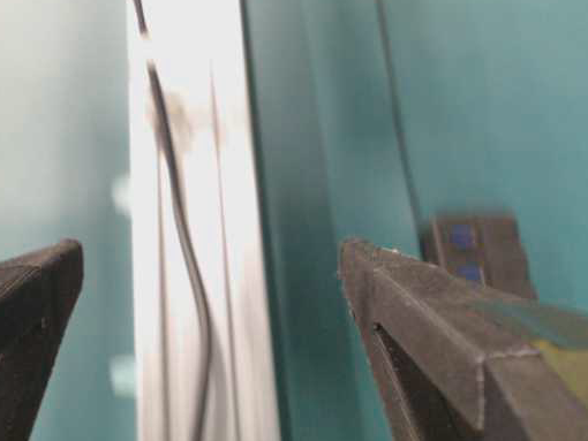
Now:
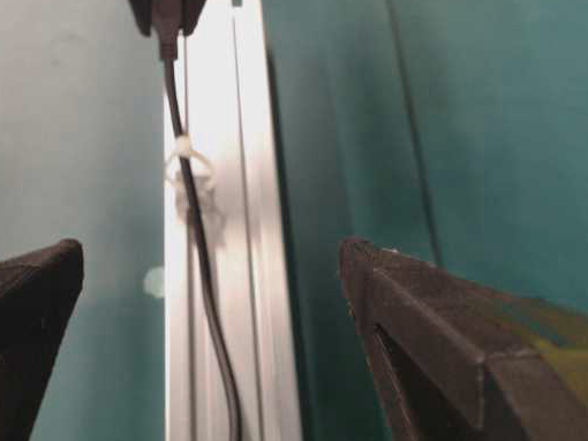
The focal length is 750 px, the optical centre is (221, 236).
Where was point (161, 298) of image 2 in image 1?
[127, 211]
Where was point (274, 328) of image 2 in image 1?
[243, 237]
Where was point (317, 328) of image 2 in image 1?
[285, 239]
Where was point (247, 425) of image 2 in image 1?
[214, 331]
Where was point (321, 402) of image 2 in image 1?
[288, 311]
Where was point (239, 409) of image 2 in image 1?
[206, 316]
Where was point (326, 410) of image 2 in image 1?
[293, 318]
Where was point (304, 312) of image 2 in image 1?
[273, 223]
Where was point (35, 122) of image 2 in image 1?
out of view
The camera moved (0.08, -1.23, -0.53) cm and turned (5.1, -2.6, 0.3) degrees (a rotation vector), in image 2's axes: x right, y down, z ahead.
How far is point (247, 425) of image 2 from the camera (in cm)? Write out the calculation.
Match in image 1: (214, 331)
Lens distortion: small
With the camera's turn undone = (214, 331) rotated by (-5.1, 2.6, -0.3) degrees = (249, 400)
Shift in y = 400 - 425 = -25 px
Pixels from centre = 400 - 236 = 164 px
Depth = (focal length · move down - pixels from centre · move ahead) / shift = (750 · (-1.23) - 164 · (-0.53)) / (-25) = (-922.5 - (-86.92)) / (-25) = -835.58 / (-25) = 33.4 cm
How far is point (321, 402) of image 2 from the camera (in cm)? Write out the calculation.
Match in image 1: (288, 311)
Lens distortion: small
With the camera's turn undone = (288, 311) rotated by (-5.1, 2.6, -0.3) degrees = (324, 379)
Shift in y = 379 - 402 = -23 px
Pixels from centre = 379 - 236 = 143 px
Depth = (focal length · move down - pixels from centre · move ahead) / shift = (750 · (-1.23) - 143 · (-0.53)) / (-23) = (-922.5 - (-75.79)) / (-23) = -846.71 / (-23) = 36.8 cm
